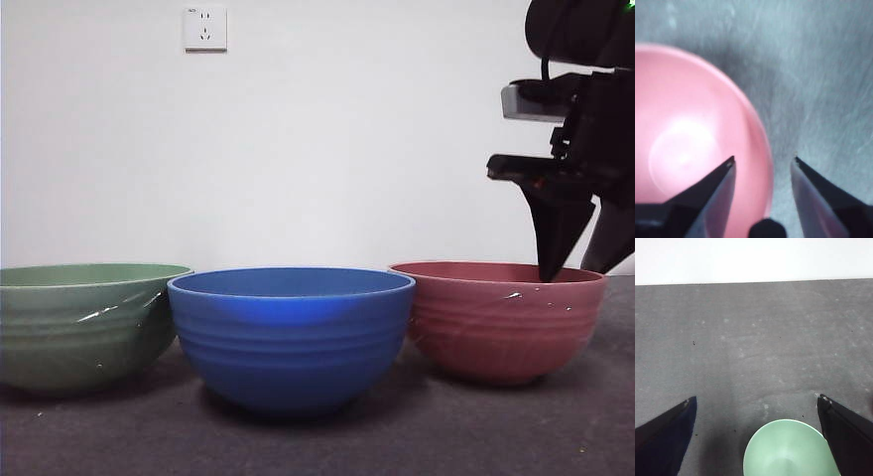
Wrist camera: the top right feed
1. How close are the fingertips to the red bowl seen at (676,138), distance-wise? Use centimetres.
10.2 centimetres in a straight line.
